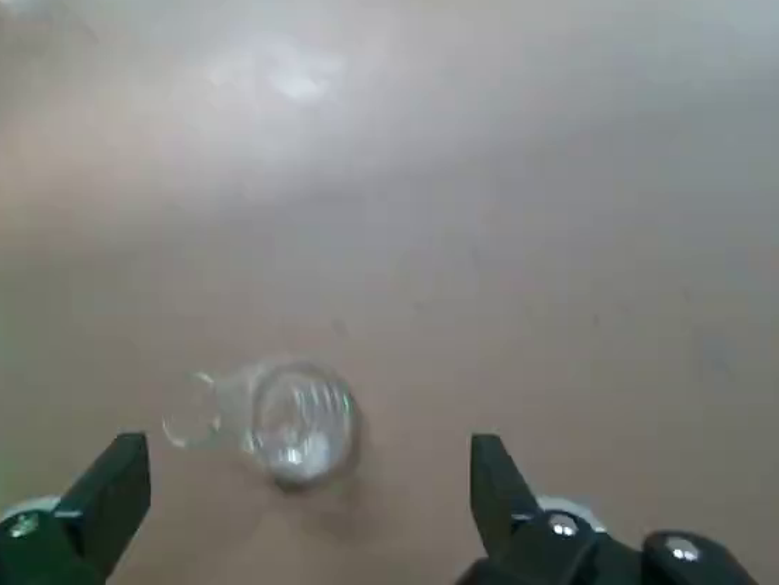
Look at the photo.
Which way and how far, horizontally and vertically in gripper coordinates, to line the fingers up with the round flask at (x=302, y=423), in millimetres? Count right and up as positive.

[-23, -99]

